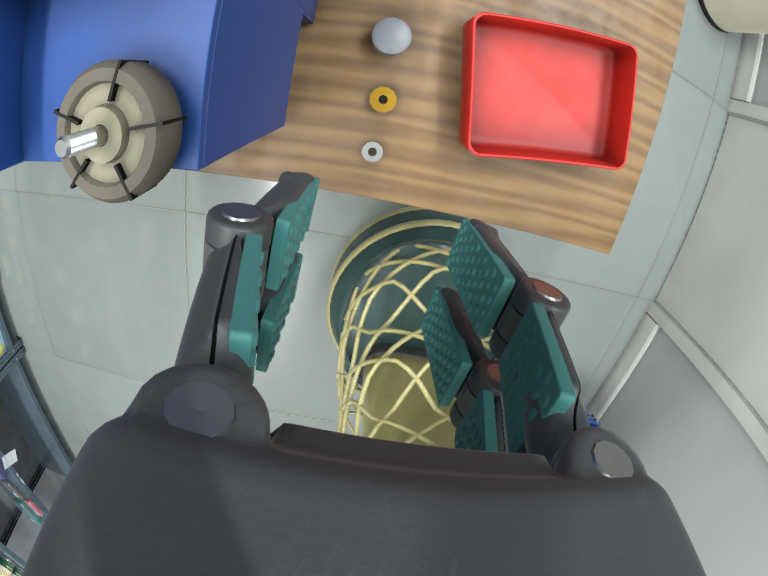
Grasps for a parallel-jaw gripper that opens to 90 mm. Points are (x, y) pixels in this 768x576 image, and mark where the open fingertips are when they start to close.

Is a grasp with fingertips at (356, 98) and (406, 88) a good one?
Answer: Yes

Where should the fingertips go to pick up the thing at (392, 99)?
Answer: [[359, 100], [405, 100]]

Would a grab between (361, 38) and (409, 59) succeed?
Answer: Yes

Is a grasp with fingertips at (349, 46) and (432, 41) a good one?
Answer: Yes

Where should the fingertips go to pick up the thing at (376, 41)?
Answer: [[361, 29], [419, 48]]

